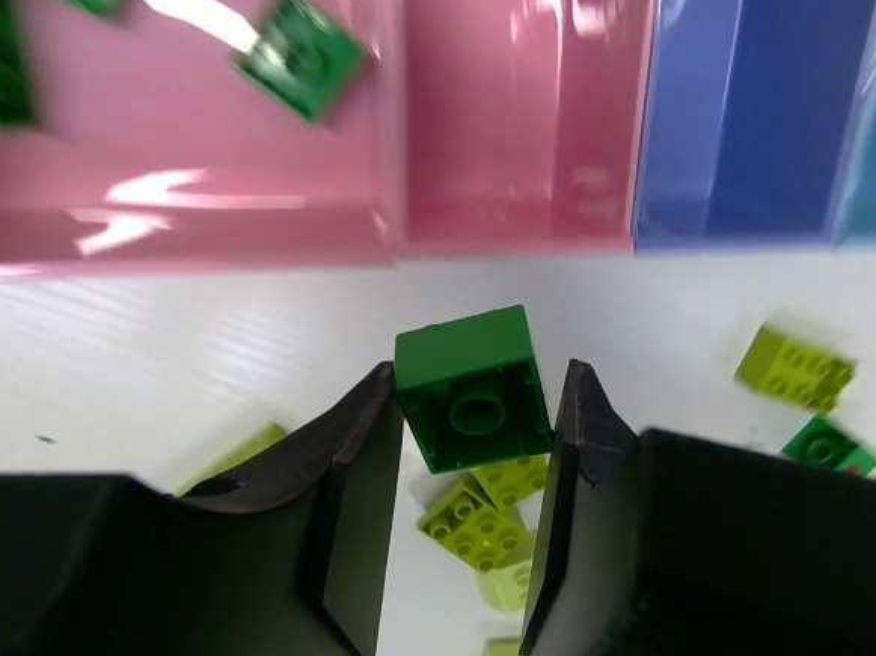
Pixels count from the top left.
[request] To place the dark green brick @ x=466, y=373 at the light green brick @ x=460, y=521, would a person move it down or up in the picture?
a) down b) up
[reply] a
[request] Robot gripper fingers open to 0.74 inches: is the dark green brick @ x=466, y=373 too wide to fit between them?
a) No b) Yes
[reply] b
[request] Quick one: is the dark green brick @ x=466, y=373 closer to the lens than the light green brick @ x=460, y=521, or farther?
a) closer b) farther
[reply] a
